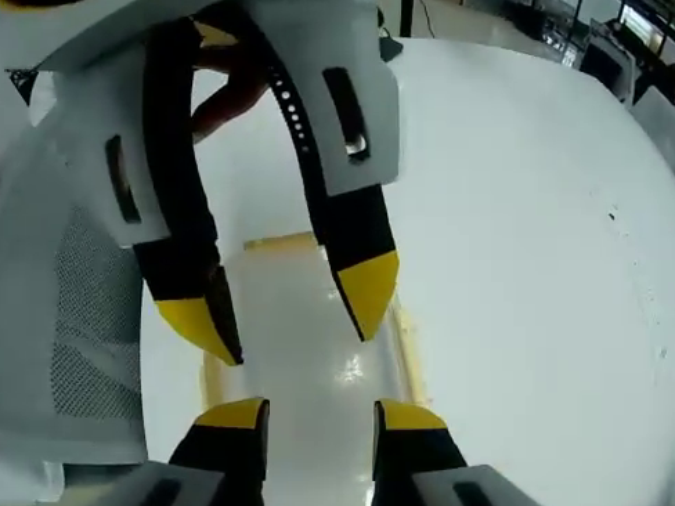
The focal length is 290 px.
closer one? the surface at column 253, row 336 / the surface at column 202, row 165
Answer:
surface at column 253, row 336
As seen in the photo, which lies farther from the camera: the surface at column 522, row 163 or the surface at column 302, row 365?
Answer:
surface at column 522, row 163
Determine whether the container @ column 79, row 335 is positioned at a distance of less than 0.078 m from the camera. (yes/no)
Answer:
No.
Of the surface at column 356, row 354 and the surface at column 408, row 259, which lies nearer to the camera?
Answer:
surface at column 356, row 354
